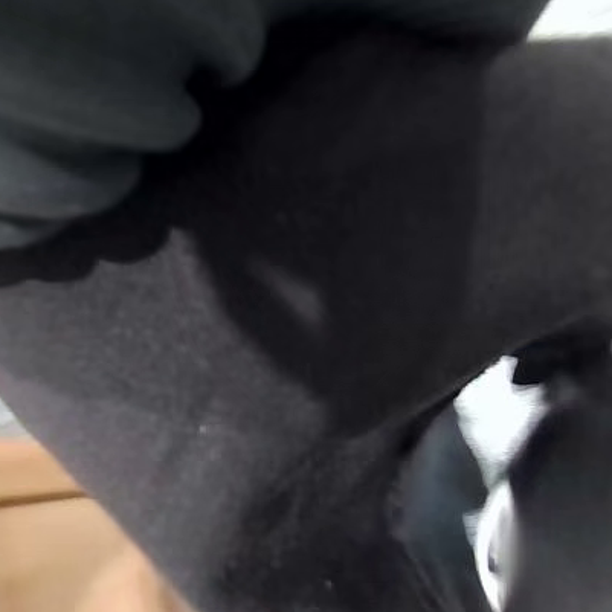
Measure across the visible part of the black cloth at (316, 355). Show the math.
Physical size ~ 9.9 cm
Edges: (180, 589), (495, 48)
Size in the image = sqrt((495 - 180)**2 + (589 - 48)**2) = 626 px
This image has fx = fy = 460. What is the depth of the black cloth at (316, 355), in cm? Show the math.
Depth = focal length * physical size / size in the image = 460 * 9.9 / 626 = 7.3 cm
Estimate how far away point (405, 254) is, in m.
0.070
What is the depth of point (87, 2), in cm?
4.6
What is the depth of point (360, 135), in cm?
6.7
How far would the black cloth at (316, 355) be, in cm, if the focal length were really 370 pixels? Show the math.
Depth = focal length * physical size / size in the image = 370 * 9.9 / 626 = 5.9 cm
